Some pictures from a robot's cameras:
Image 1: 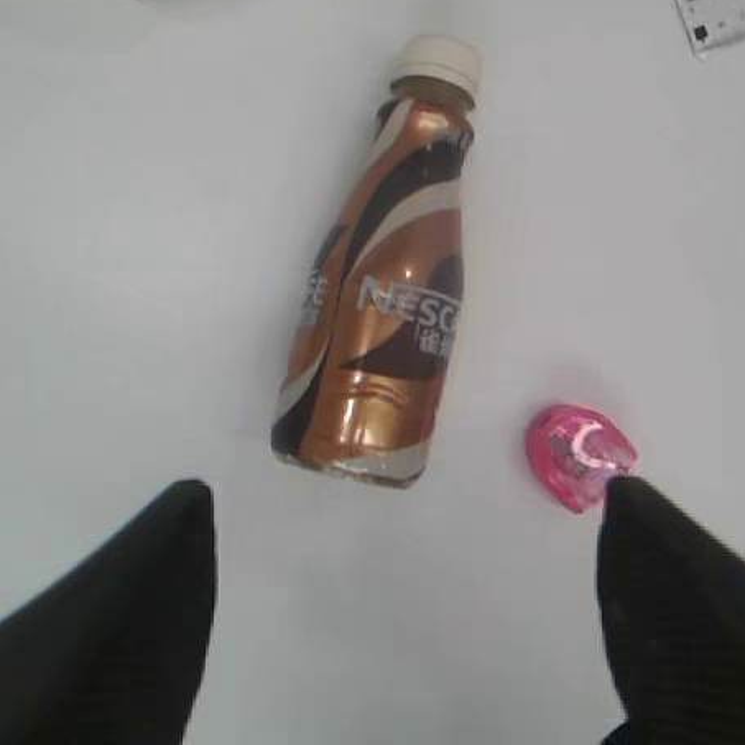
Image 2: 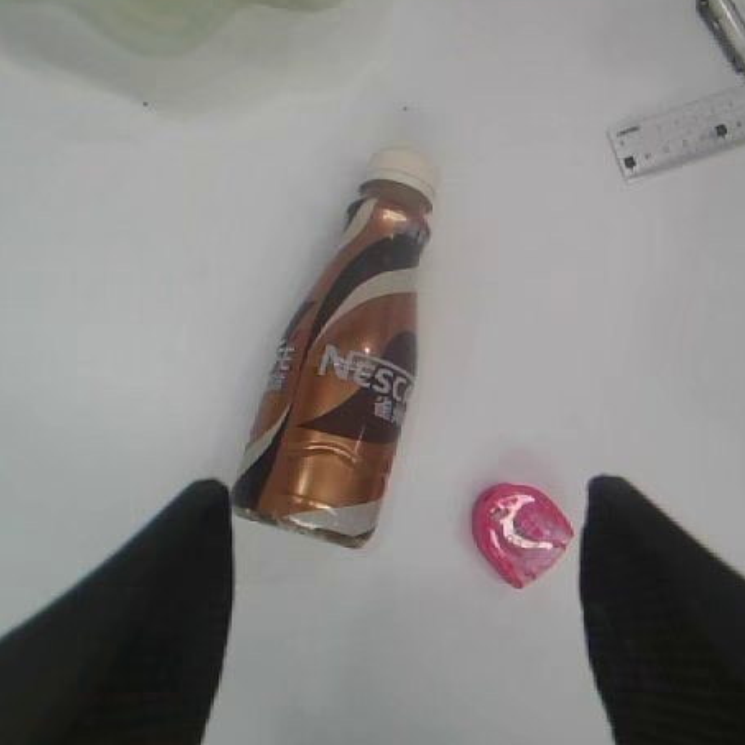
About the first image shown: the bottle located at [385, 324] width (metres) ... 0.052
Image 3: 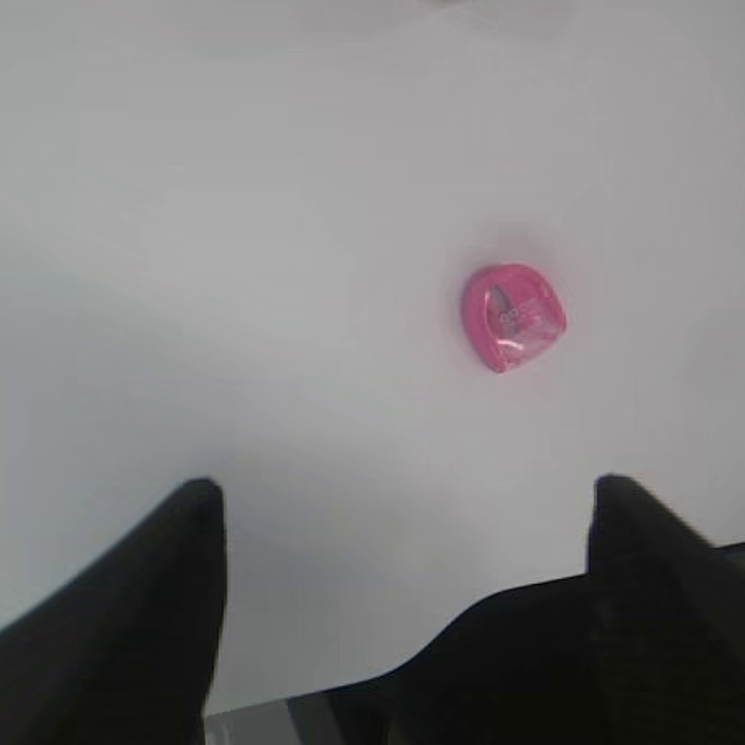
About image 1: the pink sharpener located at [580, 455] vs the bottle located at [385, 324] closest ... bottle
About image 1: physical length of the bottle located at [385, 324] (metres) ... 0.160
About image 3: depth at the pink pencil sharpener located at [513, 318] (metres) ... 0.318
